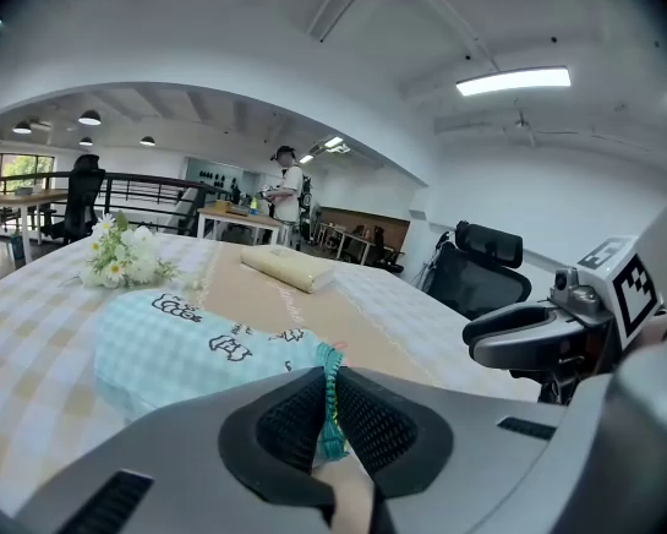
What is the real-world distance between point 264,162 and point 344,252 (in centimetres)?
347.6

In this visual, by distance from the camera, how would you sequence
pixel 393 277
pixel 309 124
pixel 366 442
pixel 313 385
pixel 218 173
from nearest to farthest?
pixel 366 442 < pixel 313 385 < pixel 393 277 < pixel 309 124 < pixel 218 173

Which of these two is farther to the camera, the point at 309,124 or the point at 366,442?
the point at 309,124

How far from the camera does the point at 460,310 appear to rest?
2.962 ft

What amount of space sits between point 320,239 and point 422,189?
3187 millimetres

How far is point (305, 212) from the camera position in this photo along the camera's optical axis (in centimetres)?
238.9

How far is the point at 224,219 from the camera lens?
5.159ft

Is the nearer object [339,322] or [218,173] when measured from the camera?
[339,322]

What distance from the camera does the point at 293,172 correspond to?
212.9cm

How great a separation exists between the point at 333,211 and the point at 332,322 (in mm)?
5675

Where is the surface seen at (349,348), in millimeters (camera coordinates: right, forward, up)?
(24, 263, -123)

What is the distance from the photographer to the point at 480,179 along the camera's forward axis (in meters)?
2.637

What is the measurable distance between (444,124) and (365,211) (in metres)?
2.708

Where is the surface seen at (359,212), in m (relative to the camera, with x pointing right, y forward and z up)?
(0.712, 5.036, 1.515)

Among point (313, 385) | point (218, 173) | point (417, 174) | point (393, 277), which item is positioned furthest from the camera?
point (218, 173)

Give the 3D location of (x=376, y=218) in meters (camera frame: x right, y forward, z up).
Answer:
(1.068, 4.527, 1.215)

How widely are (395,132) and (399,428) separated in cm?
378.0

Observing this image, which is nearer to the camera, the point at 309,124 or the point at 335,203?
the point at 309,124

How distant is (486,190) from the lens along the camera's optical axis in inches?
100.28

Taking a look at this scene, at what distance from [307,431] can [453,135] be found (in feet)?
15.236

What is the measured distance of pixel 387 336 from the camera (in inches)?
12.98

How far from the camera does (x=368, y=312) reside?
16.03 inches

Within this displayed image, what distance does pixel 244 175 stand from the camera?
4.688 meters
